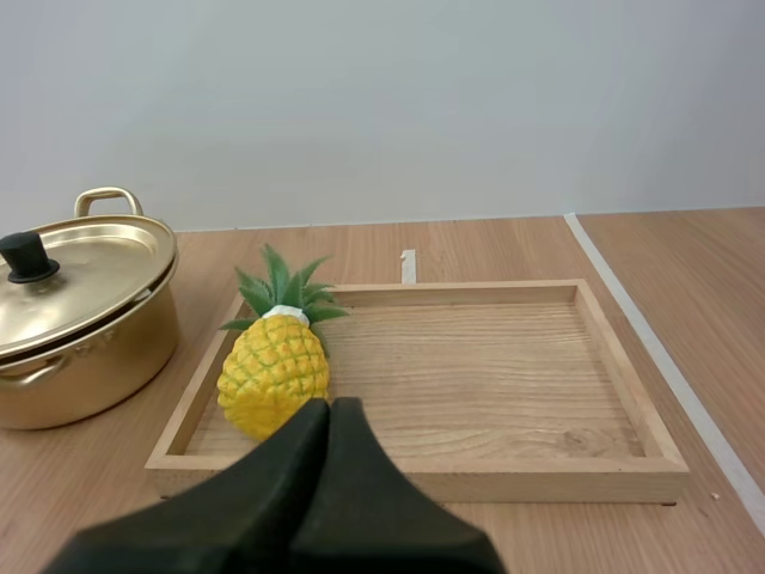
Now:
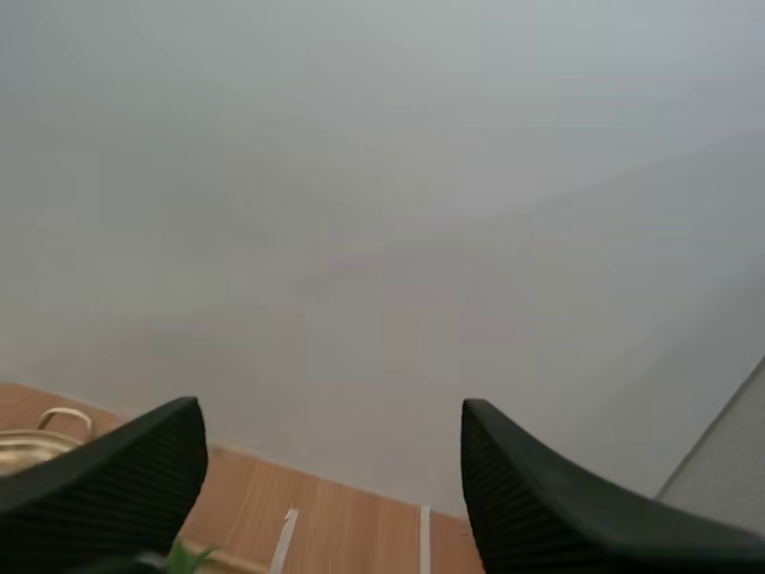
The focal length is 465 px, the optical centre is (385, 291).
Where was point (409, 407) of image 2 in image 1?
[506, 63]
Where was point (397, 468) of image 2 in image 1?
[517, 168]
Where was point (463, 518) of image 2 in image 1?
[622, 211]
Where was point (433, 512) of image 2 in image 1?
[580, 215]
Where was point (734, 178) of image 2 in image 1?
out of view
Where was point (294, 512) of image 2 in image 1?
[410, 251]
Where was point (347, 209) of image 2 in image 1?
out of view
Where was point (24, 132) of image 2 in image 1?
out of view
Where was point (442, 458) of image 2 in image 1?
[572, 128]
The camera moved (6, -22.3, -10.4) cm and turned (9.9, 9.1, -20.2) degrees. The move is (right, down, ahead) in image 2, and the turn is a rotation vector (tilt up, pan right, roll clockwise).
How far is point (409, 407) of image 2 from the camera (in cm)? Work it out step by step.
In image 1: (506, 63)
Lens distortion: small
Corrected for the turn = (506, 63) rotated by (-9.9, -9.1, 20.2) degrees = (477, 198)
Shift in y = 198 - 407 = -209 px
Pixels from centre = 198 - 291 = -93 px
Depth = (focal length × move down - pixels from centre × move ahead) / shift = (465 × (-22.3) - (-93) × (-10.4)) / (-209) = (-10369.5 - 967.2) / (-209) = -11336.7 / (-209) = 54.2 cm
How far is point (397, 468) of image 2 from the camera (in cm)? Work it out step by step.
In image 1: (517, 168)
Lens distortion: small
Corrected for the turn = (517, 168) rotated by (-9.9, -9.1, 20.2) degrees = (458, 290)
Shift in y = 290 - 468 = -178 px
Pixels from centre = 290 - 291 = -1 px
Depth = (focal length × move down - pixels from centre × move ahead) / shift = (465 × (-22.3) - (-1) × (-10.4)) / (-178) = (-10369.5 - 10.4) / (-178) = -10379.9 / (-178) = 58.3 cm
